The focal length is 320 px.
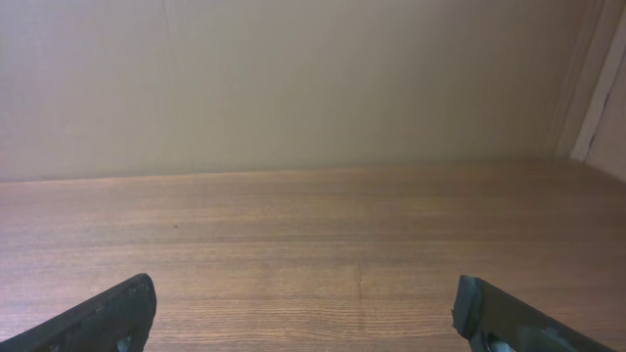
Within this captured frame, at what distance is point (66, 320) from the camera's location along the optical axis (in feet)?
0.21

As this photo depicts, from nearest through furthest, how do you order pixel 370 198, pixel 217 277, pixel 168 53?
pixel 217 277 < pixel 370 198 < pixel 168 53

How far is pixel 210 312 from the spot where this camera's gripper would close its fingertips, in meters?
0.27

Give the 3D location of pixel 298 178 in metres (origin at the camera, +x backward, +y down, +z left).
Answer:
(-0.599, 0.006, 0.021)

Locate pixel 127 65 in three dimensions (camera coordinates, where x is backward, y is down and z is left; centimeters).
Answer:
(-56.1, -19.7, 32.5)

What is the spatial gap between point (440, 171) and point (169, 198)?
1.624ft

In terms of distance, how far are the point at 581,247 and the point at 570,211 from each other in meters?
0.09

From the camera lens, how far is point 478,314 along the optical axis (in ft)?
0.27

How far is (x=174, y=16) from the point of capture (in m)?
0.53

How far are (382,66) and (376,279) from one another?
37.9 cm

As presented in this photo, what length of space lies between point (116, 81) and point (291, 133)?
332mm

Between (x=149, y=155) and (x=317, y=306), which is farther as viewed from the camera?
(x=149, y=155)

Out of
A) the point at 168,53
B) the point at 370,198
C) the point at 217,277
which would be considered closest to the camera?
the point at 217,277

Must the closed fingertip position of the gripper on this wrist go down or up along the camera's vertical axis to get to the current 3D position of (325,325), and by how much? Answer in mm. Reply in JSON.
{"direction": "down", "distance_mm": 110}

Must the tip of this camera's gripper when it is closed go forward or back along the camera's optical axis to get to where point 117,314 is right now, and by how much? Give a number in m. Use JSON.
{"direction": "back", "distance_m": 0.019}

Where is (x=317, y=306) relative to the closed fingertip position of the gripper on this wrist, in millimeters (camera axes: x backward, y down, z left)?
(-229, 100, -8)

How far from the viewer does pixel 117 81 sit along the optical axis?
57.3cm

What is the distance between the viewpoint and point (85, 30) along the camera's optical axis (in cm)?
53.8

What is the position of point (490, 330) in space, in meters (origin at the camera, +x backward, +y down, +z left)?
(-0.079, 0.039, -0.045)

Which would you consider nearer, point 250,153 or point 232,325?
point 232,325

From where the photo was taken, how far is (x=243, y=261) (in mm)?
392

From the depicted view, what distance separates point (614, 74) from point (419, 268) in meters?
0.51

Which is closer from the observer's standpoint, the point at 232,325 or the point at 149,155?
the point at 232,325

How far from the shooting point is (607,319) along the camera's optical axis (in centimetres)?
29.5

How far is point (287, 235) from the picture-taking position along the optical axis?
43.9 cm

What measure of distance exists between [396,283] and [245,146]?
398 millimetres

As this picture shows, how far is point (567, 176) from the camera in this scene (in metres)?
0.55
